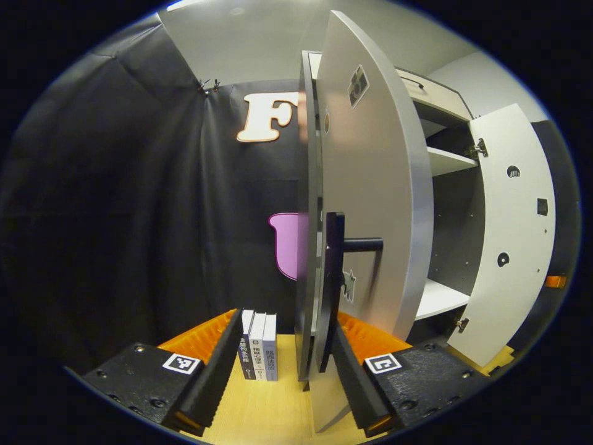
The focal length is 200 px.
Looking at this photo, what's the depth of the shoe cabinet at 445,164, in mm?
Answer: 428 millimeters
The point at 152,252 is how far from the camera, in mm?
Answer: 429 millimeters
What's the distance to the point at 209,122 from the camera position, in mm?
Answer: 709 millimeters
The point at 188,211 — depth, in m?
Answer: 0.632 meters
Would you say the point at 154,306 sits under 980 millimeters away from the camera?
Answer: yes
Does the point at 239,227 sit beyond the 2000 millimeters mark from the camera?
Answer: no
